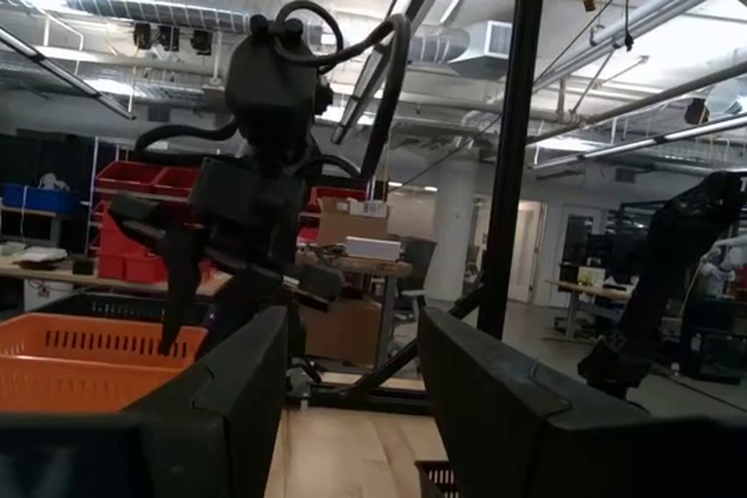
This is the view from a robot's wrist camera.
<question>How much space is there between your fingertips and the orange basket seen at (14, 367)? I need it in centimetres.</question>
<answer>Approx. 33.1 cm.</answer>
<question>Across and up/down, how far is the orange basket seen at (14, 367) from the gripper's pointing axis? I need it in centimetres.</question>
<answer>Left 23.8 cm, down 13.7 cm.</answer>
